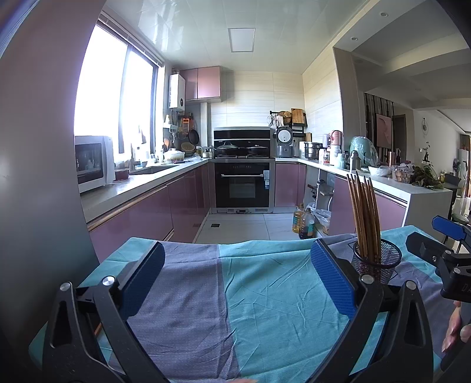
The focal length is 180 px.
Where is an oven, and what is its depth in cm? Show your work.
Pixel: (244, 184)
Endpoints: (214, 186), (273, 186)
Apparent span = 273 − 214 = 59 px
True span ≈ 80.6 cm
Distance from the camera = focal length × true span / apparent span = 180 × 80.6 / 59 = 245.9 cm
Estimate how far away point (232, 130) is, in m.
2.67
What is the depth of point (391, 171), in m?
0.87
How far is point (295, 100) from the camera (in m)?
2.62
